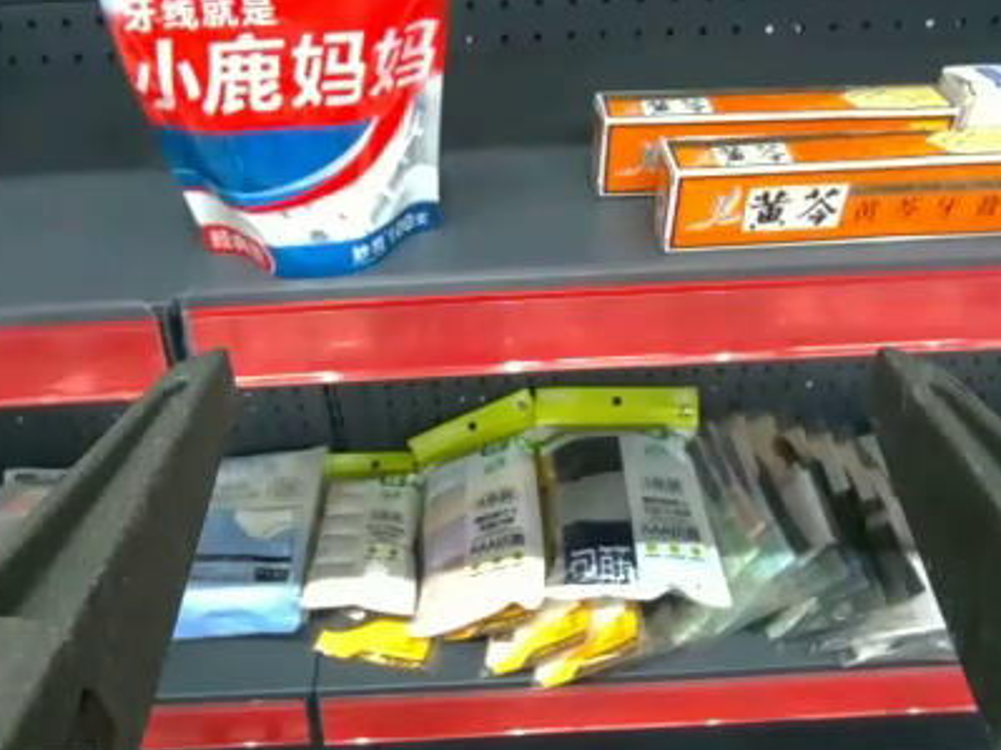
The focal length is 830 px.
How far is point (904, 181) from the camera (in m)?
0.402
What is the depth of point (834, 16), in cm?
60.6
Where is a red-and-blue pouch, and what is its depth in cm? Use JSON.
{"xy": [279, 106], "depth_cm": 35.4}
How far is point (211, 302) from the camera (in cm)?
39.5
